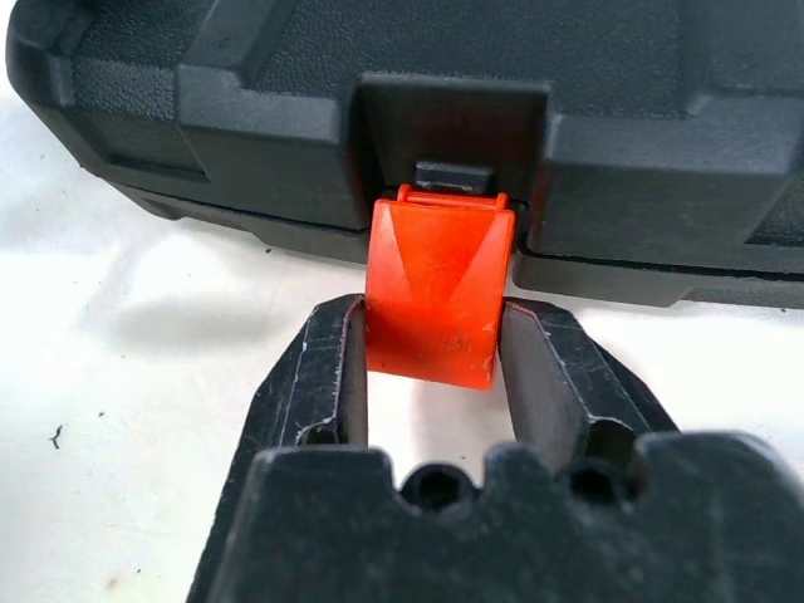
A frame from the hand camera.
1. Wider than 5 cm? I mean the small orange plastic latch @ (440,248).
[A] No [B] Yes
A
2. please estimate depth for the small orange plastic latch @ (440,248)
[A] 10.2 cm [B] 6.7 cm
A
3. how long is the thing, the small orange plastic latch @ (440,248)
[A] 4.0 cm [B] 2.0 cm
A
